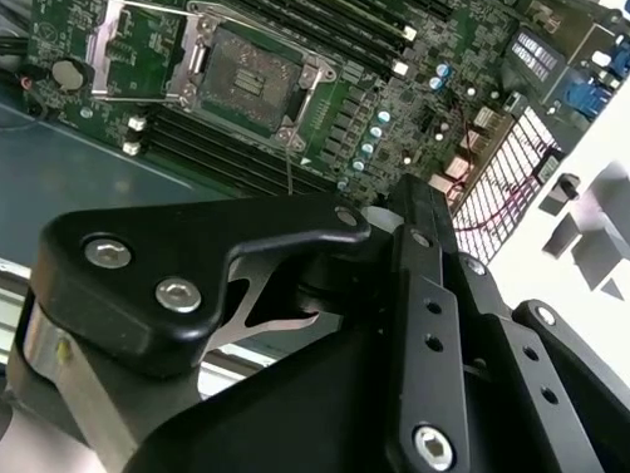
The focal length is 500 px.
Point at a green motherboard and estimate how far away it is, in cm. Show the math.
Pixel: (230, 63)
Edges: (40, 72), (500, 72)
Size in pixels = 500 - 40 = 460 px
Actual size: about 31.2 cm
Distance from the camera = focal length * actual size / size in pixels = 500 * 31.2 / 460 = 33.9 cm
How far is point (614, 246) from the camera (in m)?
0.385
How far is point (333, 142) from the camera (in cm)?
34.9
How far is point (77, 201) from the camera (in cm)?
30.2
